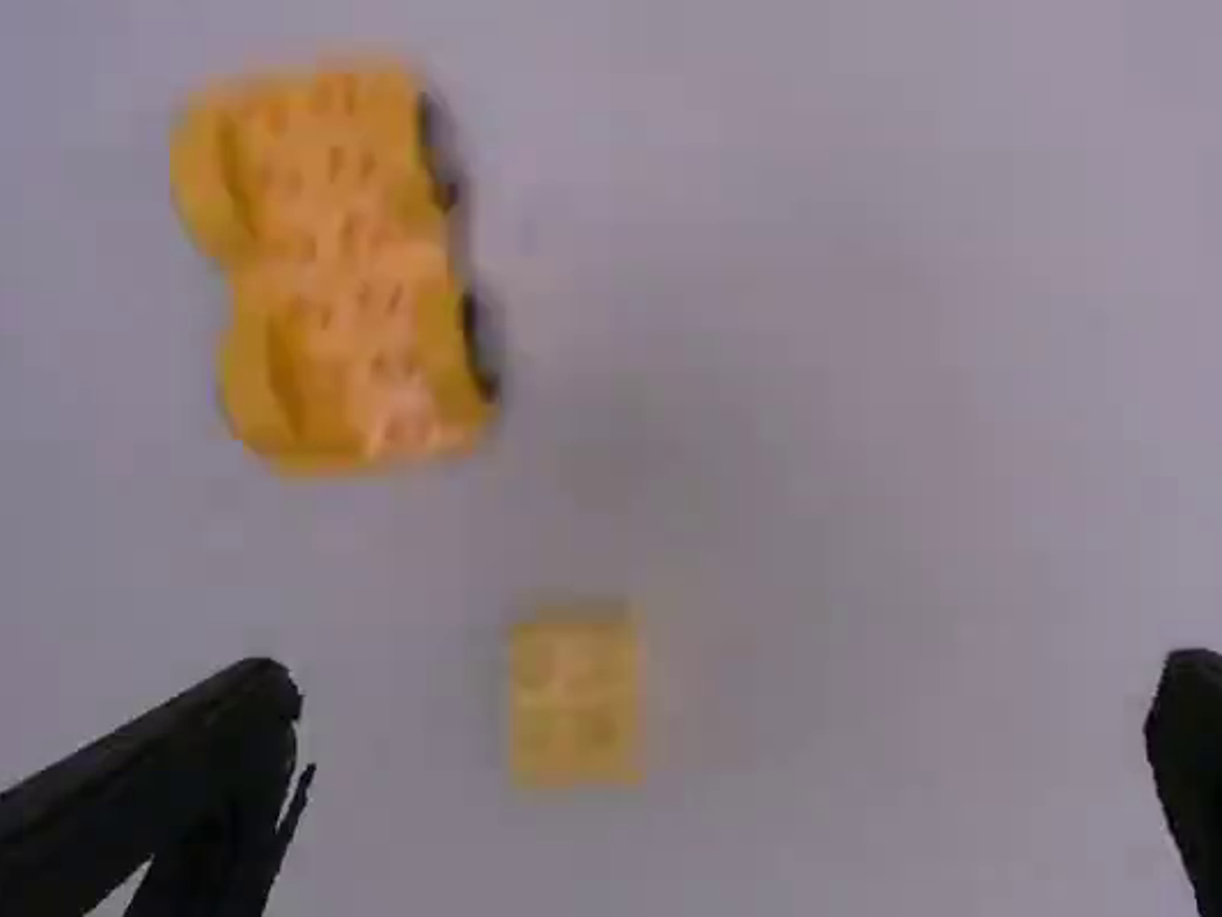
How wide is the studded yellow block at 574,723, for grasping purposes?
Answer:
0.032 metres
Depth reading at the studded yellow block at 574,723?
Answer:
0.220 metres
